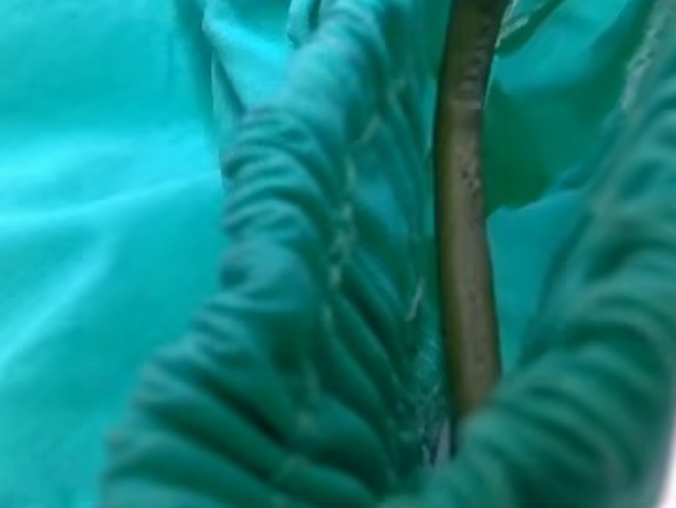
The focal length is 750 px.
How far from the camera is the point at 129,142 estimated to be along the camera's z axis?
0.136m

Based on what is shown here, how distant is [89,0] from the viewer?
0.145 meters

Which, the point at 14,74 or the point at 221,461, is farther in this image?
the point at 14,74

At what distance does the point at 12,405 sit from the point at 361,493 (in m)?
0.076

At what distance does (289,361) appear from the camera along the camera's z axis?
2.58 inches

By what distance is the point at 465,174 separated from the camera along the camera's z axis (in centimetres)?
8.0

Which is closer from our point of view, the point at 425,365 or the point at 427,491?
the point at 427,491

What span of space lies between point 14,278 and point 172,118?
0.132 ft

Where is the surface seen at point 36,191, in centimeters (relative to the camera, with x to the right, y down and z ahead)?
(-5.3, -1.1, 13.0)

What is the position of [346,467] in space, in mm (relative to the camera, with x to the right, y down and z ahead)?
(1, 19, 66)

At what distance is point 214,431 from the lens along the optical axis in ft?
0.202

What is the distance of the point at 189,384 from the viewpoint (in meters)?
0.063

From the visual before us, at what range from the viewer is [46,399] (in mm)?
118

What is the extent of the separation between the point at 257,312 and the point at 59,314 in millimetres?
68

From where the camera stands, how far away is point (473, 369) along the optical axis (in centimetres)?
7.5

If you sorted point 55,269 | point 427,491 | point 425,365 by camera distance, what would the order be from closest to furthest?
point 427,491, point 425,365, point 55,269

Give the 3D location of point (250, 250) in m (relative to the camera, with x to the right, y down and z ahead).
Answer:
(-0.008, 0.000, 0.067)

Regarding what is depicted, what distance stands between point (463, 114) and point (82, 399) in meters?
0.076

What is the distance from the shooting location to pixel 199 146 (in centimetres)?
13.4

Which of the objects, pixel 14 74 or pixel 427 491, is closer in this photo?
pixel 427 491

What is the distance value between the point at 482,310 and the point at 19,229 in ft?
0.282

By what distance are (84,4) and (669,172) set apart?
12.1cm

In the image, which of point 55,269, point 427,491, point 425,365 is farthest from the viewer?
point 55,269
